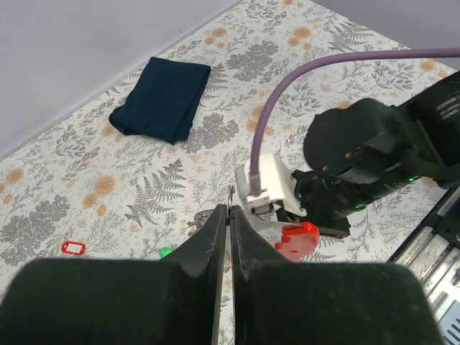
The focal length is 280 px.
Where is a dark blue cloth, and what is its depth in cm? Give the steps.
Pixel: (159, 109)
Endpoints: (134, 89), (195, 110)
Span in pixels = sqrt((195 - 134)^2 + (110 - 89)^2) = 65 px
Real span ≈ 15.2 cm
Depth = focal length * real span / span in pixels = 280 * 15.2 / 65 = 65.5 cm
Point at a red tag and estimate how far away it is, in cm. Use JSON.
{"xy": [74, 248], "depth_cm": 51.4}
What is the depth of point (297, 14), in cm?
75.7
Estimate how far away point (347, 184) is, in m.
0.282
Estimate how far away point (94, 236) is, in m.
0.523
